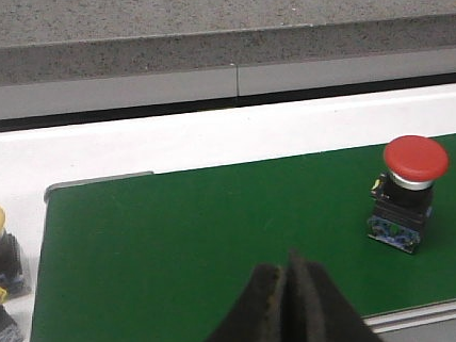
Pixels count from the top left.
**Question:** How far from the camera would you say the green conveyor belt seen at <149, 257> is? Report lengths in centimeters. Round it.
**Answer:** 35 centimeters from the camera.

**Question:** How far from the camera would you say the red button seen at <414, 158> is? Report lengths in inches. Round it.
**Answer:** 13 inches or so.

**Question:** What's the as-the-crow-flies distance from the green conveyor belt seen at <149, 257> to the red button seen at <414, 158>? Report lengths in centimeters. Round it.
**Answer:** Just about 18 centimeters.

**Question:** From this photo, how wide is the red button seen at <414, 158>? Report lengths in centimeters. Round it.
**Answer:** It measures about 4 centimeters.

